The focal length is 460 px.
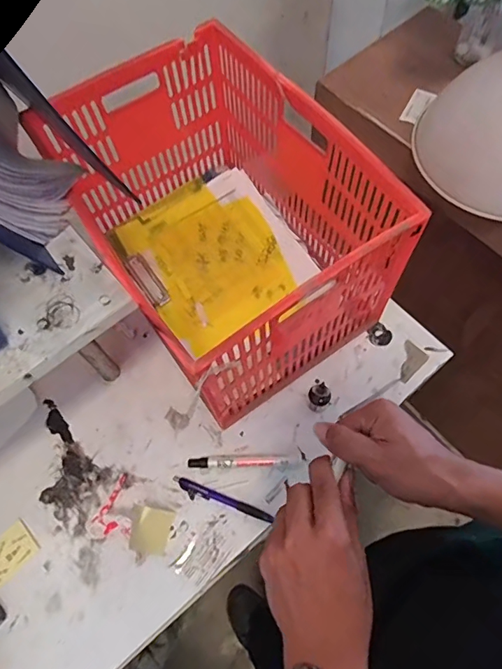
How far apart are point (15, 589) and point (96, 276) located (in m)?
0.394

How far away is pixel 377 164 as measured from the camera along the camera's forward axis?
18.48 inches

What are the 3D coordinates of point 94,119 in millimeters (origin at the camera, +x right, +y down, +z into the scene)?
(-196, -270, 572)

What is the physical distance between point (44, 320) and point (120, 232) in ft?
1.066

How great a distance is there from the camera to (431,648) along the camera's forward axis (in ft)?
1.053

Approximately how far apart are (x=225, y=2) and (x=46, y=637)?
1.213 meters

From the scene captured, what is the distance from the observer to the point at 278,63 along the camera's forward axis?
45.76 inches

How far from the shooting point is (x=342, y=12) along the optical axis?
111.7cm

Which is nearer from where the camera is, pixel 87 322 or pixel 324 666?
pixel 324 666

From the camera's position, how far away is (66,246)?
1.526 feet

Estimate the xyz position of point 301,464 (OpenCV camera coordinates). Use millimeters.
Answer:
(64, 165, 581)

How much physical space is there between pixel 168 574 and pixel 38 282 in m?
0.372

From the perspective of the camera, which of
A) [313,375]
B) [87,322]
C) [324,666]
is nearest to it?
[324,666]

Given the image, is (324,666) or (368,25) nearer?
(324,666)

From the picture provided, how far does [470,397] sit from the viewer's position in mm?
1034

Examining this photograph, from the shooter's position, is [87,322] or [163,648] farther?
[163,648]

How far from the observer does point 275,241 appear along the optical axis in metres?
0.694

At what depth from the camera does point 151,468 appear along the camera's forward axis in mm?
598

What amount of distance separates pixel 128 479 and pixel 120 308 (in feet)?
0.877

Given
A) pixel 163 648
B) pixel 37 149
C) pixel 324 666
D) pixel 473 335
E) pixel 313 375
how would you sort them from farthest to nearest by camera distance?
pixel 163 648 → pixel 473 335 → pixel 313 375 → pixel 37 149 → pixel 324 666

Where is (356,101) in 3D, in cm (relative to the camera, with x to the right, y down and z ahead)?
(18.1, -40.2, 78.8)

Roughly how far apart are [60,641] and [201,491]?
0.733ft

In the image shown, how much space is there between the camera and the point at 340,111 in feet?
2.617
